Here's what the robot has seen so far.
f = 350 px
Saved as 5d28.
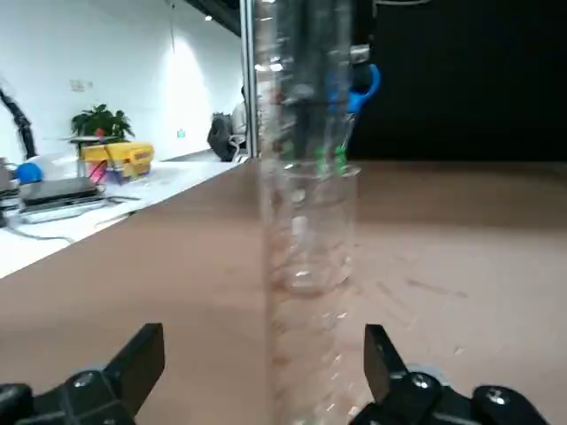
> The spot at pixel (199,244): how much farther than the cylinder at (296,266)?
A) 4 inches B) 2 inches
A
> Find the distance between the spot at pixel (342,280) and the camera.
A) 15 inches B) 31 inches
A
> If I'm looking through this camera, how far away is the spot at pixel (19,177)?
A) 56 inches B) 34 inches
B
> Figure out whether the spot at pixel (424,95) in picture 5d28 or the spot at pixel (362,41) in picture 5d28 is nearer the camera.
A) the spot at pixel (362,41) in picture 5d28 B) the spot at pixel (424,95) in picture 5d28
A
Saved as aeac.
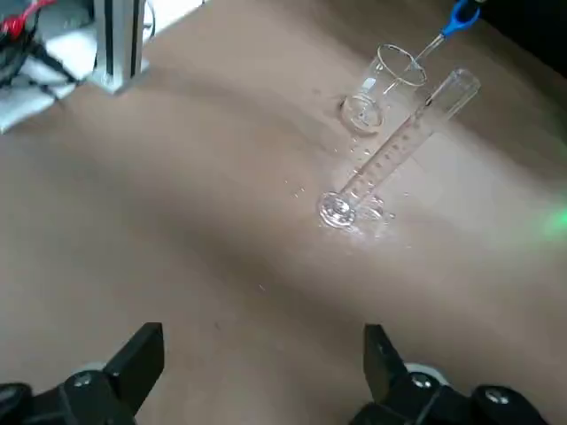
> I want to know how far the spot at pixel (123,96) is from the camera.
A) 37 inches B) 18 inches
B
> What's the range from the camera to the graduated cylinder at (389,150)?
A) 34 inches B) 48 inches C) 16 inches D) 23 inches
C
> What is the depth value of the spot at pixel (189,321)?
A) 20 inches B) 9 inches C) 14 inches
C
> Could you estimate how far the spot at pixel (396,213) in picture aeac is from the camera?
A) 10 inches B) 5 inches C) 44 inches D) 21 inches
D
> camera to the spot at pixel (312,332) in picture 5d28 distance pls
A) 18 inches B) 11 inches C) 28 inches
B
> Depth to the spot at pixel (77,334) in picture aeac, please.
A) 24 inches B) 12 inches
B
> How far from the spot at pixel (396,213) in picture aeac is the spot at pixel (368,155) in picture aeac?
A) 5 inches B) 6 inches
A
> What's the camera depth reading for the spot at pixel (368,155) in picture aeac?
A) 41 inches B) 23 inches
B
